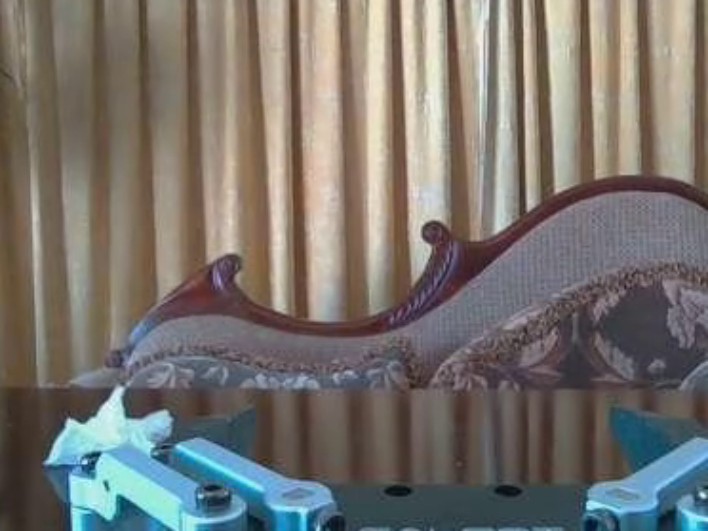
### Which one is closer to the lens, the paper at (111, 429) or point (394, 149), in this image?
The paper at (111, 429), I think.

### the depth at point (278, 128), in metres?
I'd estimate 2.529 m.

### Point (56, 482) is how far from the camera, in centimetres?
Roughly 55.0 cm.

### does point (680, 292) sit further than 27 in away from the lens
yes

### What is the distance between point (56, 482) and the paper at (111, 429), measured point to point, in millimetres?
Estimated: 52 mm.

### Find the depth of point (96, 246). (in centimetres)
Maybe 267.5 cm.

